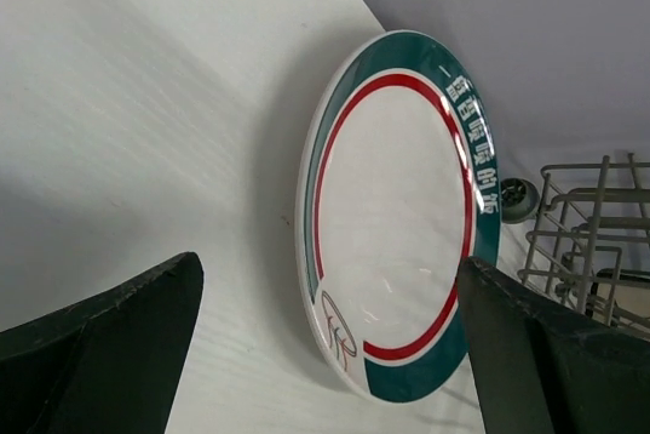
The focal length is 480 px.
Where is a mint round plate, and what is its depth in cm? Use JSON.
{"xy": [397, 194], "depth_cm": 27.7}
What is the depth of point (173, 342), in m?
0.126
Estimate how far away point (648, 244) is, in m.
0.427
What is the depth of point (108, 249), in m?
0.152
